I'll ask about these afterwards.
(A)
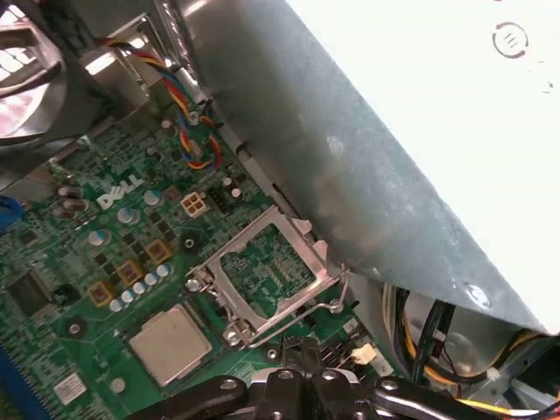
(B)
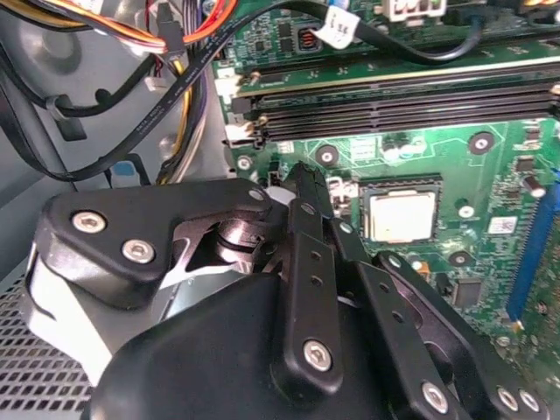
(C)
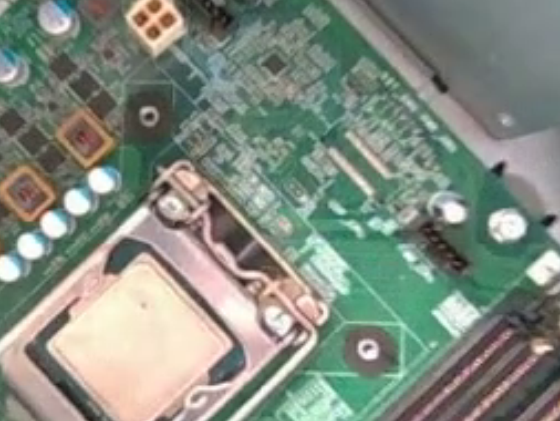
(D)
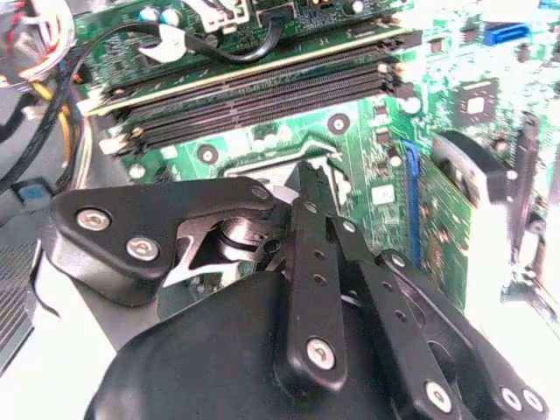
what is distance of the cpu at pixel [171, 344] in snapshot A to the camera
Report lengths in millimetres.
180 millimetres
